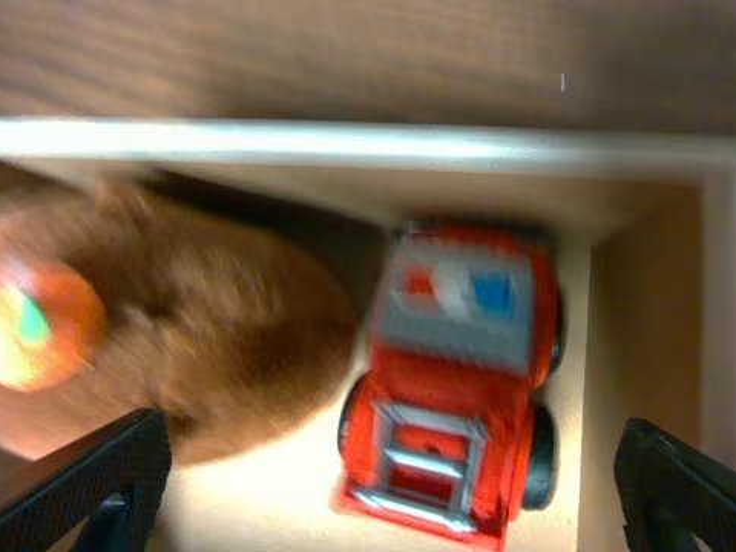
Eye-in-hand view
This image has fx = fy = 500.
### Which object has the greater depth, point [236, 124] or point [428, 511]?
point [236, 124]

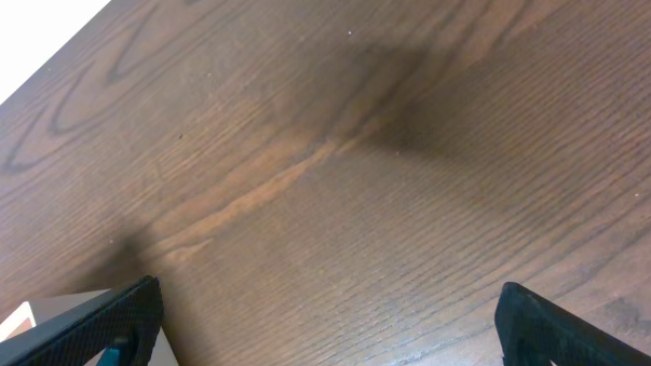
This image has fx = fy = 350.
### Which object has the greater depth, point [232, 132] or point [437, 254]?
point [232, 132]

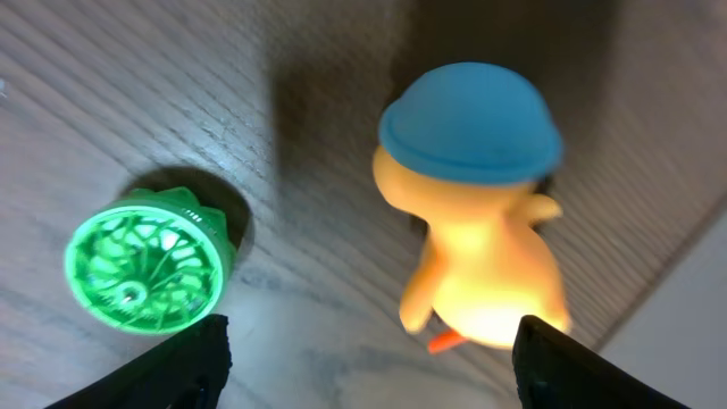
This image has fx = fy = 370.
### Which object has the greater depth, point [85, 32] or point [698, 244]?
point [698, 244]

